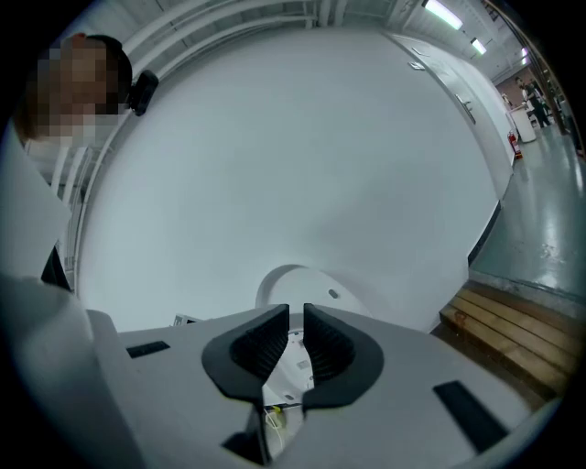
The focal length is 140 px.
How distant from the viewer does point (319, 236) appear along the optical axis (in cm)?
54.2

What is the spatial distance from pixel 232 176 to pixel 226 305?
0.584m

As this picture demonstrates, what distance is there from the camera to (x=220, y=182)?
21.68 inches

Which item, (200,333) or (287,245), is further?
(287,245)

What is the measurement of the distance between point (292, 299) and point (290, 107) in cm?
84.9

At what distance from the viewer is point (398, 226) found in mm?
530

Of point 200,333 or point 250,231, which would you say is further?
point 250,231

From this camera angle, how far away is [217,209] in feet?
1.818

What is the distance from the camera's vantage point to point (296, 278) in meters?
0.495

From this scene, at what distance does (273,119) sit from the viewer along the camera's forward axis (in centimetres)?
52.7

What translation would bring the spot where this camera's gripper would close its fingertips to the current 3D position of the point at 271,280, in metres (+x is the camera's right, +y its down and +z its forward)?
(-0.082, 0.116, 0.391)

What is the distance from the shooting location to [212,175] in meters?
0.552

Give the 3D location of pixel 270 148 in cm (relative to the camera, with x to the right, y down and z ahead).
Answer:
(-10.6, -37.2, 53.4)

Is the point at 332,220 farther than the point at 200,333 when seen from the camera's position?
Yes

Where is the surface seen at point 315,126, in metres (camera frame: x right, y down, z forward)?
(0.090, -0.484, 0.521)

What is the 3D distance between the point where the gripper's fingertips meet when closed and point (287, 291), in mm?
419

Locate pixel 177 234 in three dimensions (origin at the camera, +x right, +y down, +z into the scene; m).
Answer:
(-0.594, -0.007, 0.573)

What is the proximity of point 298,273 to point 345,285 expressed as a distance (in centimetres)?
21.2

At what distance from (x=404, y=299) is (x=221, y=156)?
1104 mm

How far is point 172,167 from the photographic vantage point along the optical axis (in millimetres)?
567

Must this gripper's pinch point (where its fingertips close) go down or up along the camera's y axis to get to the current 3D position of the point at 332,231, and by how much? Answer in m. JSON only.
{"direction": "up", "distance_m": 0.069}

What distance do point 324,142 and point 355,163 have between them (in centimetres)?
16.1

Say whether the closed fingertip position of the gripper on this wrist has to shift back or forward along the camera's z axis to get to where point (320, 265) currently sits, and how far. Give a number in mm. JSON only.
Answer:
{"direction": "forward", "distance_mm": 434}

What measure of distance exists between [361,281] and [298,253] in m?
0.297

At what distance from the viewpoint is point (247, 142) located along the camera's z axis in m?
0.538
